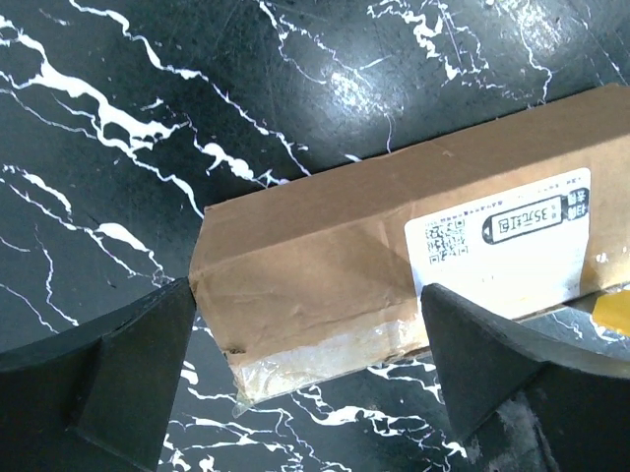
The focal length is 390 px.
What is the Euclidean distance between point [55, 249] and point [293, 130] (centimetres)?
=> 14.5 cm
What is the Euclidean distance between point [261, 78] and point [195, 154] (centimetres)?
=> 5.2 cm
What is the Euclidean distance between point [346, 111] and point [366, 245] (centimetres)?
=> 9.0 cm
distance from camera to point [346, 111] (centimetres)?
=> 20.1 cm
